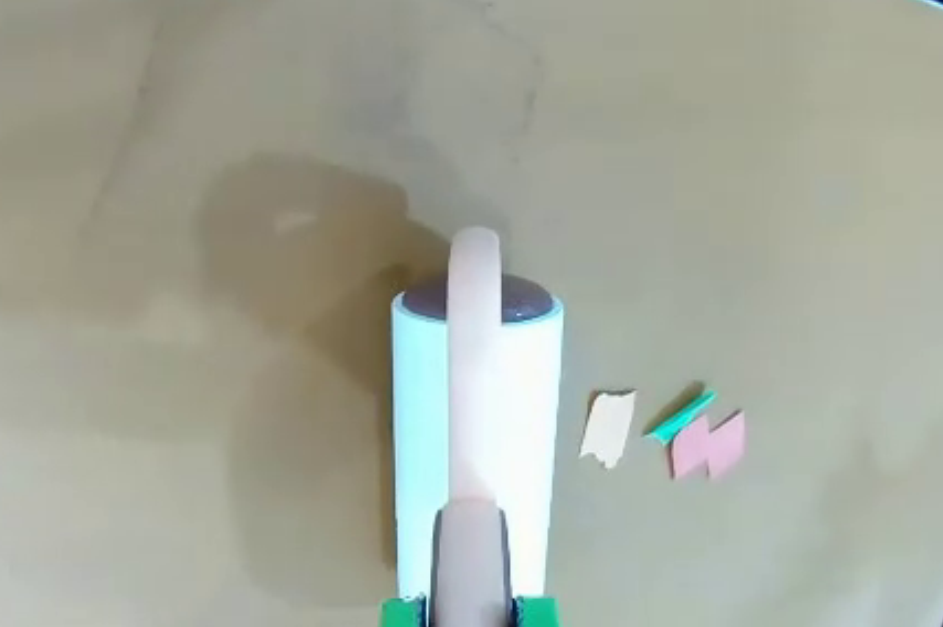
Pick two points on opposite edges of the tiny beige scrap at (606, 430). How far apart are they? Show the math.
Real size: about 2.5 cm
Endpoints: (599, 459), (617, 393)
Apparent size = sqrt((617 - 599)^2 + (459 - 393)^2) = 68 px
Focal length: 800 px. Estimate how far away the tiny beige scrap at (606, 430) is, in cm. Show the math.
Depth = focal length * real size / apparent size = 800 * 2.5 / 68 = 29.4 cm
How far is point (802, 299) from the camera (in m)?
0.322
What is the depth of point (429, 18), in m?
0.196
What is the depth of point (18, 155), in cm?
15.9
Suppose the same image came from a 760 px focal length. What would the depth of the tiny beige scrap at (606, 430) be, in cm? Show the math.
Depth = focal length * real size / apparent size = 760 * 2.5 / 68 = 27.9 cm
